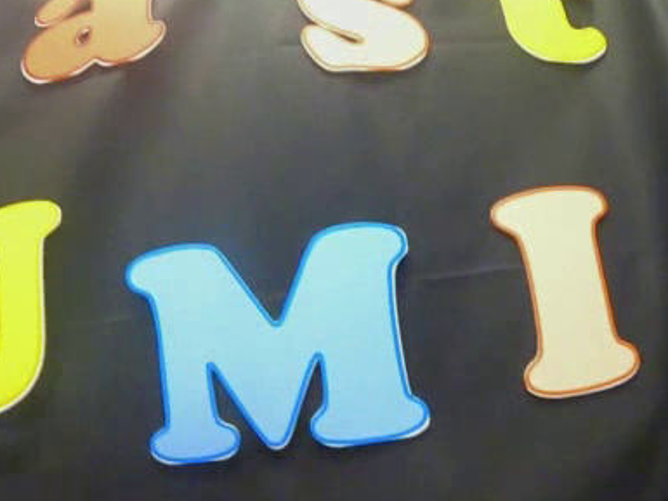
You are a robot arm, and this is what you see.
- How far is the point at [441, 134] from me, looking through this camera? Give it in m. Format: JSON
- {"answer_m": 0.690}
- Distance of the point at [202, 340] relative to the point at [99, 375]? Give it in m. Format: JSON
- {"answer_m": 0.138}
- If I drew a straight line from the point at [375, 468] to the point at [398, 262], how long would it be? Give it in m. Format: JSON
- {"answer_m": 0.278}
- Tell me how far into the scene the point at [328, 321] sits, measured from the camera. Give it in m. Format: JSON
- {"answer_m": 0.627}
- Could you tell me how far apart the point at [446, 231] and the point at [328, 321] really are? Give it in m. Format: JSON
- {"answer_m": 0.189}
